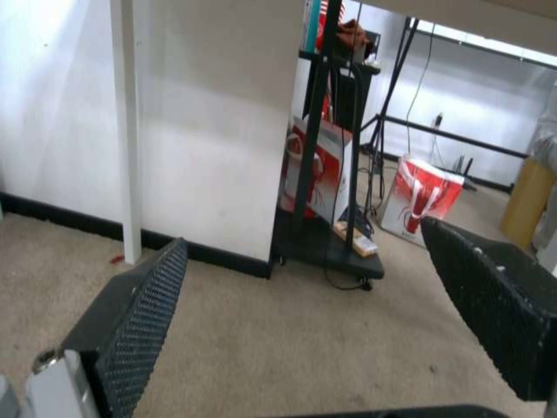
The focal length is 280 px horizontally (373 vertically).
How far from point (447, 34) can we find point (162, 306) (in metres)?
2.80

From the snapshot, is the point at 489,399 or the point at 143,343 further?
the point at 489,399

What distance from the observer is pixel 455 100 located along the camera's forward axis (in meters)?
2.71

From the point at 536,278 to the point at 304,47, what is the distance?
3.126ft

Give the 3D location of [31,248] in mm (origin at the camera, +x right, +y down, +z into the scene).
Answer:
(-746, 77, 832)

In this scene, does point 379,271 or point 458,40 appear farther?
point 458,40

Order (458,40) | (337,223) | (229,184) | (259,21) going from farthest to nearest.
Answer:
(458,40) → (337,223) → (229,184) → (259,21)

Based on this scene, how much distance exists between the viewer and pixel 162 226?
0.93m

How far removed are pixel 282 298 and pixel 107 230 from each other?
0.61 meters

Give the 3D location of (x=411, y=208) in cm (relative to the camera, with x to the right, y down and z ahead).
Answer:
(65.3, -2.2, 139.7)

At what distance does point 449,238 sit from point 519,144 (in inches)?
142.02

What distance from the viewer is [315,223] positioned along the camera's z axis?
1184 millimetres

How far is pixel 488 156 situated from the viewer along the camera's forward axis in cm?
283.7

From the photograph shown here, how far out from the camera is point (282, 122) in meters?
0.81

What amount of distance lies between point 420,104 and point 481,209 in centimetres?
94.3

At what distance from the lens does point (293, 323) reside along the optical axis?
839 mm

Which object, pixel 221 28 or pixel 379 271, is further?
pixel 379 271

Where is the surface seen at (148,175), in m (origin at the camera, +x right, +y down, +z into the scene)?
(-0.409, -0.091, 0.878)

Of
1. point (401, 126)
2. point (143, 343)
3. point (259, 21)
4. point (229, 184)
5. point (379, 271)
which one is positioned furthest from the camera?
point (401, 126)

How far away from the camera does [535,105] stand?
2.68m

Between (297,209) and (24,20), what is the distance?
898 millimetres

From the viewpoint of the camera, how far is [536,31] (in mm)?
587

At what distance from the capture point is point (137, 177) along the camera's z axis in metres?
0.88
